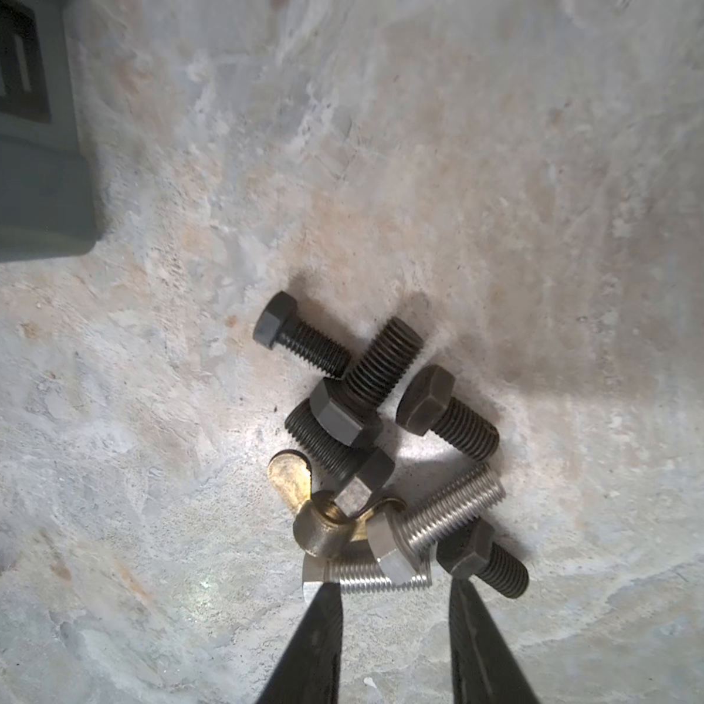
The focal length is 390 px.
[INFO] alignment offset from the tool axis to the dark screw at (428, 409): Right 0.5 inches, up 0.9 inches
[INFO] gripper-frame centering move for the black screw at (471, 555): Right 1.1 inches, down 1.0 inches
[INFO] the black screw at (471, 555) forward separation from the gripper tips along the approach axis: 1.3 inches
